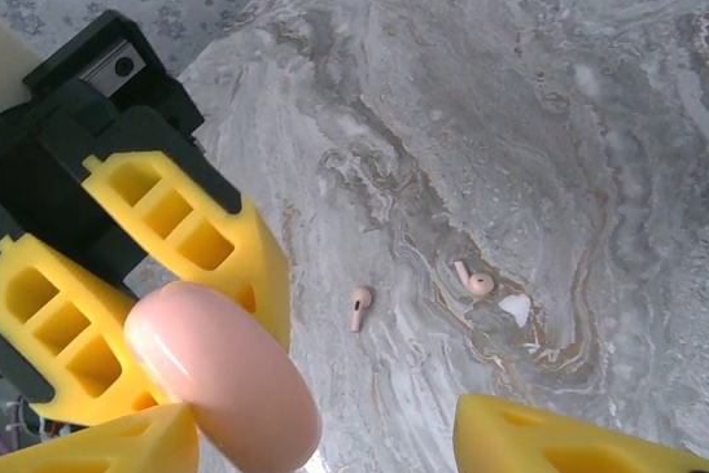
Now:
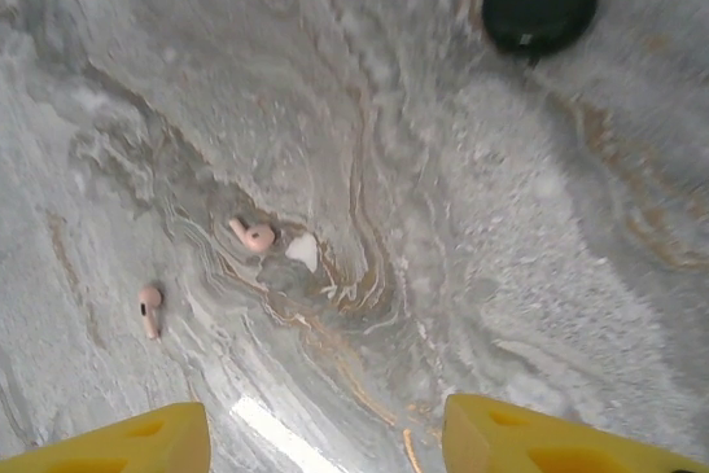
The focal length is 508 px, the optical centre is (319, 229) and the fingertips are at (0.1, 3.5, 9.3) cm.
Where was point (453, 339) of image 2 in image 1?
[641, 426]
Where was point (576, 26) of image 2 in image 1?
out of view
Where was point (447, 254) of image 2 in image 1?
[656, 354]
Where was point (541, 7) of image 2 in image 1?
out of view
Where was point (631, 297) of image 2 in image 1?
out of view
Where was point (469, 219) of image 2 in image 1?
[686, 332]
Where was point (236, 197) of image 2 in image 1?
[465, 245]
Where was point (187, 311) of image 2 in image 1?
[391, 320]
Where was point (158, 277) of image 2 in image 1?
[372, 285]
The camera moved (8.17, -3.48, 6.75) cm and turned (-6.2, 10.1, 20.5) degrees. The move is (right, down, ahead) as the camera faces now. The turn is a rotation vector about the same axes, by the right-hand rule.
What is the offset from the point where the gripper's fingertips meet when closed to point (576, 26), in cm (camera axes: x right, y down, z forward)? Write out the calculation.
Match in image 1: out of view, so can't triangulate
Estimated depth ≈ 21.8 cm
Right of the camera ≈ 11.2 cm
Down from the camera ≈ -8.8 cm
From the fingertips = (right, down, depth) − fingertips = (11.2, -8.8, 21.8) − (0.1, 3.5, 9.3) = (11.1, -12.3, 12.5) cm
Would closing now pinch that exact spot? no
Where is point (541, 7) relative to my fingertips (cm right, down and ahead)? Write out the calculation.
Match in image 1: out of view, so can't triangulate
Estimated depth ≈ 22.3 cm
Right of the camera ≈ 9.9 cm
Down from the camera ≈ -9.9 cm
From the fingertips = (right, down, depth) − fingertips = (9.9, -9.9, 22.3) − (0.1, 3.5, 9.3) = (9.8, -13.4, 13.0) cm
Would closing now pinch that exact spot? no
